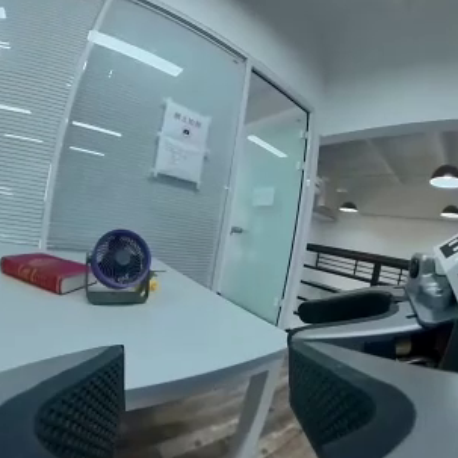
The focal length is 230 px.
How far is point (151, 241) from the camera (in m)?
1.374
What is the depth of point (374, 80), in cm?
179.5
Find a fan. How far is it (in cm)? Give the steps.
Position in the image: (118, 262)
Endpoints: (88, 266), (150, 266)
Apparent size = 150 - 88 = 62 px
True size ≈ 15.9 cm
Depth = focal length × true size / apparent size = 230 × 15.9 / 62 = 59.0 cm
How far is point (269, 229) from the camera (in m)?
2.372
